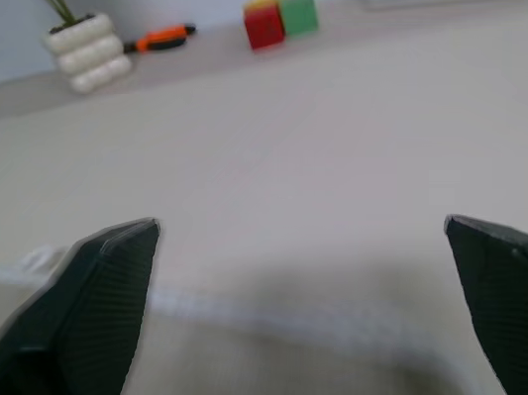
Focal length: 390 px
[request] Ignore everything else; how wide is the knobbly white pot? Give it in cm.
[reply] 8.3
